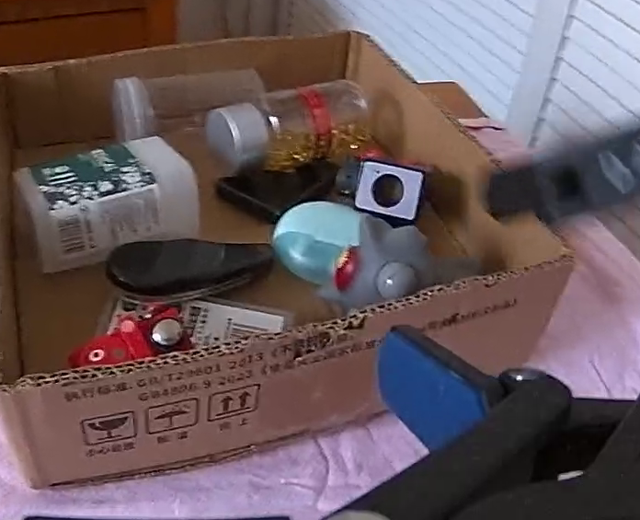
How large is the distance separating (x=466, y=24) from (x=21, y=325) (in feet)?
2.45

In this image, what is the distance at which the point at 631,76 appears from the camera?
607 mm

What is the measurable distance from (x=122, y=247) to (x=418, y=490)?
10.58 inches

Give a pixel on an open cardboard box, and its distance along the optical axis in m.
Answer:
(257, 398), 0.263 m

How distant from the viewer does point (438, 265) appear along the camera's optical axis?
31.9 centimetres

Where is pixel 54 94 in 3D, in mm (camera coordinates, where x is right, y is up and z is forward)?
(-162, 102, 392)

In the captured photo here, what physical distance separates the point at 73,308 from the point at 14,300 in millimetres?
32

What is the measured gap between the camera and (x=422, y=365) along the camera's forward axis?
0.420ft

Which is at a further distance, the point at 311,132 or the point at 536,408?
the point at 311,132

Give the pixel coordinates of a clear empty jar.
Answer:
(192, 103)

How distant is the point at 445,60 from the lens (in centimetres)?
93.9

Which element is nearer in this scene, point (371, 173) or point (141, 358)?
point (141, 358)

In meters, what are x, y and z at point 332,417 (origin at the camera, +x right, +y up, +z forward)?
(0.007, -0.068, 0.296)

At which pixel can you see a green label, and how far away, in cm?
[105, 200], 30.9 cm

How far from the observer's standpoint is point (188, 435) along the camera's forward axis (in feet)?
0.87

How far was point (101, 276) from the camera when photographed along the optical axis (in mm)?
330

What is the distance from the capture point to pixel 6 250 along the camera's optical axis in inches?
11.53

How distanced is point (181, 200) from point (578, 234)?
0.864 feet

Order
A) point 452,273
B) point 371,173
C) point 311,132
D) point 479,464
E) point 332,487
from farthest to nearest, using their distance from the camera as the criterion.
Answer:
point 311,132
point 371,173
point 452,273
point 332,487
point 479,464

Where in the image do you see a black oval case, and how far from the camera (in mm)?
(188, 269), 318 mm

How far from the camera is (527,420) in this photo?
9.1 centimetres

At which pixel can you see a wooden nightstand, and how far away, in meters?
(17, 11), 0.814 meters

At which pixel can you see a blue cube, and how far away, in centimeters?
[390, 190], 36.2 centimeters
